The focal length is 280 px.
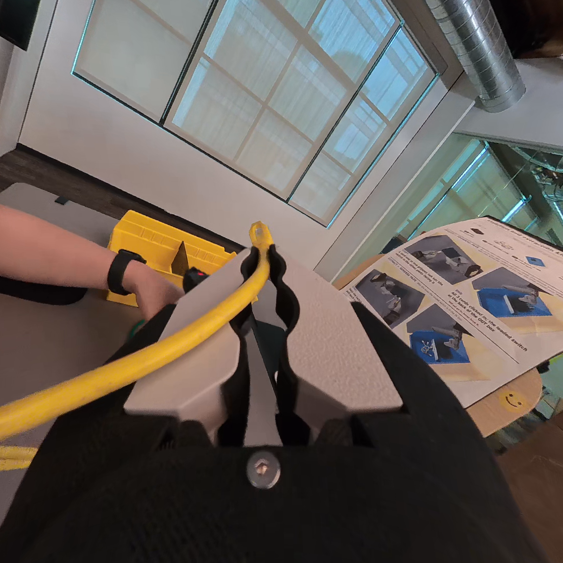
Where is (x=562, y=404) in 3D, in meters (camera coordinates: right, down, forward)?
(3.009, 1.315, 3.273)

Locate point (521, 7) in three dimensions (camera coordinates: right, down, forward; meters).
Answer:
(2.213, -2.548, 2.670)

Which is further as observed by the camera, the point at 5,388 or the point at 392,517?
the point at 5,388

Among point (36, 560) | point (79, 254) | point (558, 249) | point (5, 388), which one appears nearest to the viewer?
point (36, 560)

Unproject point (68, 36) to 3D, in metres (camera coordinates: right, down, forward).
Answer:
(-1.585, -1.815, 1.951)

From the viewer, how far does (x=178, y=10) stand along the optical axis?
2.144 metres

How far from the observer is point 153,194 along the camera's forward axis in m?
2.744

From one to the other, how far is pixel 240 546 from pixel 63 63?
3.093 meters

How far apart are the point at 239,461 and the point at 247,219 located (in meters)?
3.332

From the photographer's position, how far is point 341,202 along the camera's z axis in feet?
12.086

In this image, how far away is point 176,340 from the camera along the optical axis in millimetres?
73

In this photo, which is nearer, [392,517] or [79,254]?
[392,517]

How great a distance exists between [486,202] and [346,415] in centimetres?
565.9

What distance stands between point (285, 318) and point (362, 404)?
4.5cm

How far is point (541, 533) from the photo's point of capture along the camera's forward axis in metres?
1.905

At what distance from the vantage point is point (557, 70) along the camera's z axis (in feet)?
8.452

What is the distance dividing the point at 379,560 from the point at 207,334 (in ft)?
0.187

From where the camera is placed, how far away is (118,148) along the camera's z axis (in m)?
2.433

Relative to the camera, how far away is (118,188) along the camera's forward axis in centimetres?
260.3

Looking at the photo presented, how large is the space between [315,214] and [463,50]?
198.5 centimetres

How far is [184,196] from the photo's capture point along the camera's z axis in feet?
9.415

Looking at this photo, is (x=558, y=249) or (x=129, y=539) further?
(x=558, y=249)

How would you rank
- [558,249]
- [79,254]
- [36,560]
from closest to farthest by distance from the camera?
[36,560] → [79,254] → [558,249]
